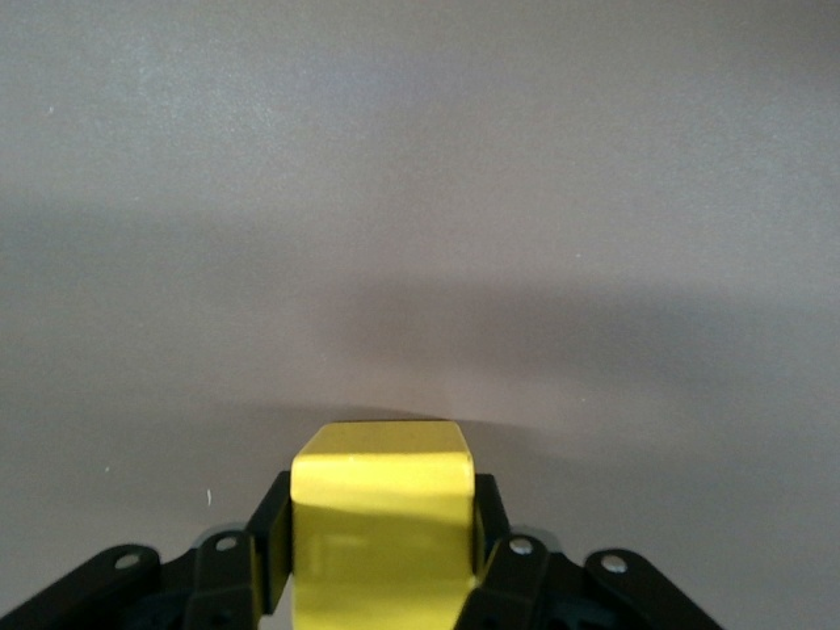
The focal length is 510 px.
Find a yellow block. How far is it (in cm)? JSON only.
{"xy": [383, 491], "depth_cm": 13.2}
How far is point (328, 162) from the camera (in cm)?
16.5
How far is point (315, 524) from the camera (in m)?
0.132
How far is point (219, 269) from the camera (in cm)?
17.2
